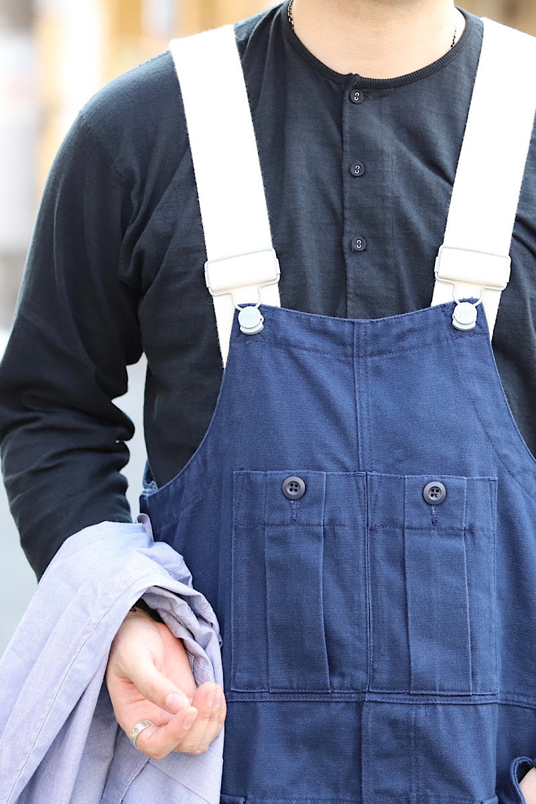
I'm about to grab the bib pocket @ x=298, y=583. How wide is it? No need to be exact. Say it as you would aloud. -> ten centimetres
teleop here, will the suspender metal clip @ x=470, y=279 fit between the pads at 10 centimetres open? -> yes
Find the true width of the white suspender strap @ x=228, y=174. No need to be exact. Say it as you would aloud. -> five centimetres
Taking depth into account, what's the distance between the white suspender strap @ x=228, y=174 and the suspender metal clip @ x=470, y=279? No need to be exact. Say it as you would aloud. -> twenty-one centimetres
